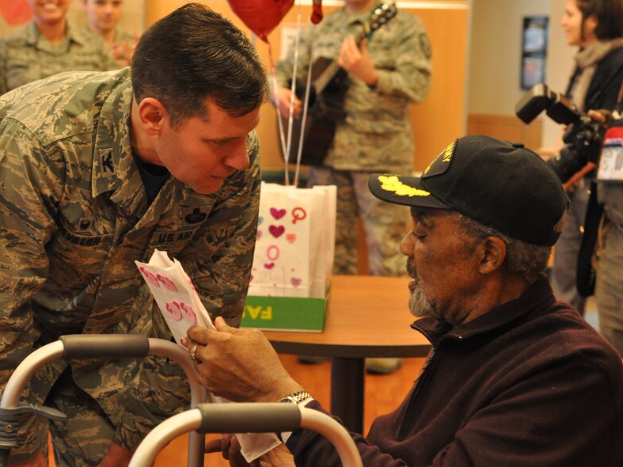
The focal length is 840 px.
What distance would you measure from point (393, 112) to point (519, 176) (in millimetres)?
2988

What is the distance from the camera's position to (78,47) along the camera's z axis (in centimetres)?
476

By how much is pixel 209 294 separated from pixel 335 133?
2.59 metres

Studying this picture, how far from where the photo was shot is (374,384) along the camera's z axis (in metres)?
4.06

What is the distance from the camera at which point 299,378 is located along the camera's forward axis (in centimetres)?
408

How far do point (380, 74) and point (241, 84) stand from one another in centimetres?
268

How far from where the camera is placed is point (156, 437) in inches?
41.7

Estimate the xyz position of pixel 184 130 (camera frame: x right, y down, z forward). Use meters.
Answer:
(-0.23, -0.18, 1.51)

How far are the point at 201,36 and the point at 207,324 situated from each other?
20.0 inches

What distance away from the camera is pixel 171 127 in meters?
1.52

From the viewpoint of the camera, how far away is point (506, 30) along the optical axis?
888 centimetres

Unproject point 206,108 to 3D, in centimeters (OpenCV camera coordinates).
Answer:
(-19, -22, 148)

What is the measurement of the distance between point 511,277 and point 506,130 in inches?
302

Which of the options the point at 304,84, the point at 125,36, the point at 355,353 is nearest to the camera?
the point at 355,353

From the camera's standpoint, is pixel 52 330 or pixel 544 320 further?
pixel 52 330

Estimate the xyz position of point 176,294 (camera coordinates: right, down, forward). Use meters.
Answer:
(-0.24, 0.11, 1.46)

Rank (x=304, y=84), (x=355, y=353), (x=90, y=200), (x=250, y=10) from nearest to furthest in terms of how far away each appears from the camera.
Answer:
1. (x=90, y=200)
2. (x=355, y=353)
3. (x=250, y=10)
4. (x=304, y=84)

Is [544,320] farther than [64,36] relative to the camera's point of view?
No

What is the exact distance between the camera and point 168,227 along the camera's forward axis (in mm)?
1732

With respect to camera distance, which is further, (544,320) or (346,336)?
(346,336)

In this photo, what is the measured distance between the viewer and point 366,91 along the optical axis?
4277 mm

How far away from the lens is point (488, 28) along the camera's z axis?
8966 mm

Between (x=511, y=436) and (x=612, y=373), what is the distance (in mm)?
190
